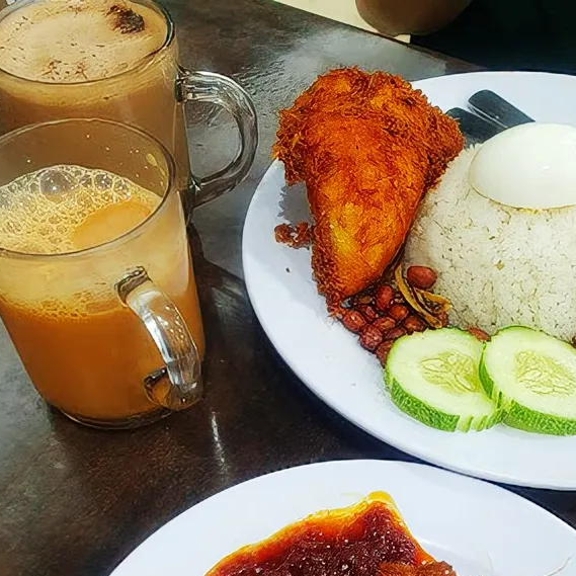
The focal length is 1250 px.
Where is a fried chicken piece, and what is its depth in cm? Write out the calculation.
Pixel: (361, 169)
Opposite edges: (333, 309), (376, 72)
Size in pixels = √((376 - 333)² + (309 - 72)²) = 241 px
Real size ≈ 10.2 cm
Distance from the camera = focal length × real size / size in pixels = 1250 × 10.2 / 241 = 52.9 cm
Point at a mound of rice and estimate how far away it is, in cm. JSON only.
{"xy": [528, 255], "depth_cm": 53.8}
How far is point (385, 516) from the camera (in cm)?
45.1
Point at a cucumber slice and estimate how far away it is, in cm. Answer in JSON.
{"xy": [542, 383], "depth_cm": 48.3}
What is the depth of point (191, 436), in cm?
50.3
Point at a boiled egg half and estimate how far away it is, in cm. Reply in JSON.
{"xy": [538, 167], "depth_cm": 52.1}
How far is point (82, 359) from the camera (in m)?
0.46
